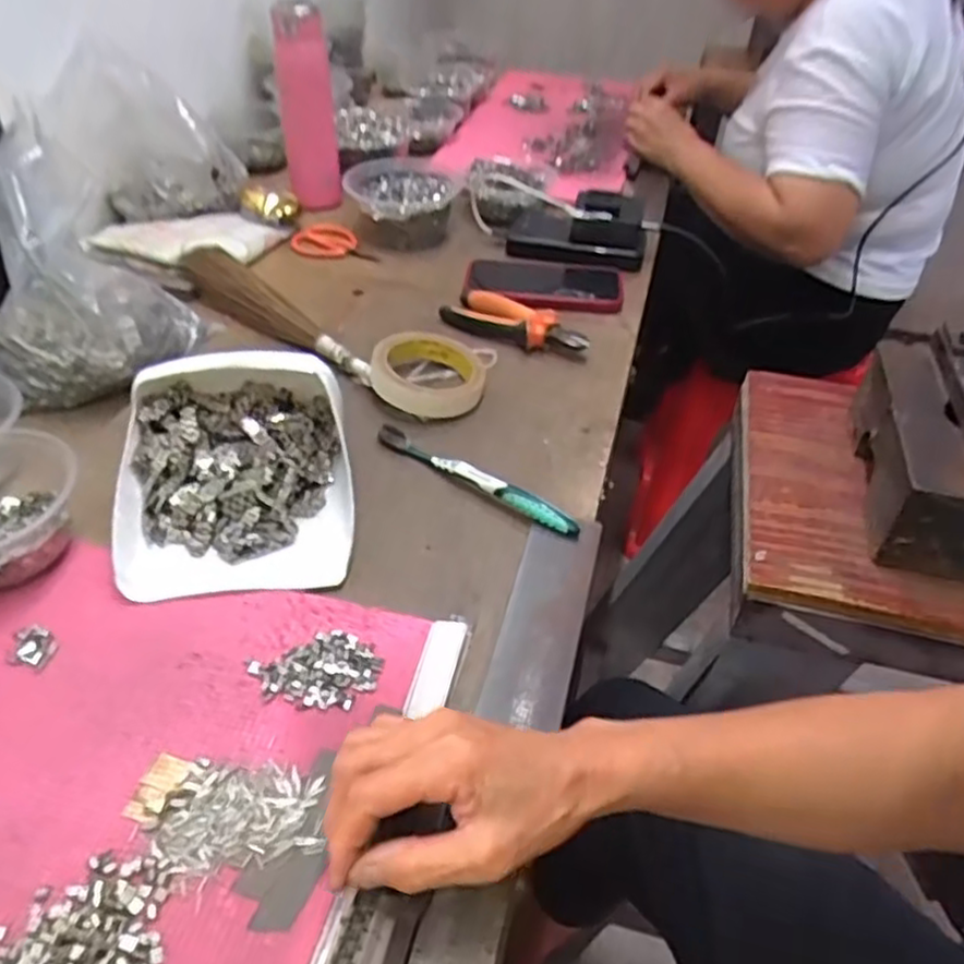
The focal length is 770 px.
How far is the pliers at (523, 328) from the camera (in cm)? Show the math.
Edges: (442, 305), (588, 349)
True size across the view: about 14.8 cm
Size in pixels = sqrt((588 - 442)^2 + (349 - 305)^2) = 152 px
Distance = focal length * true size / size in pixels = 770 * 14.8 / 152 = 75.0 cm
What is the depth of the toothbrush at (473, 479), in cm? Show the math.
Edges: (379, 430), (579, 531)
True size across the view: about 16.9 cm
Size in pixels = sqrt((579 - 379)^2 + (531 - 430)^2) = 224 px
Distance = focal length * true size / size in pixels = 770 * 16.9 / 224 = 58.1 cm
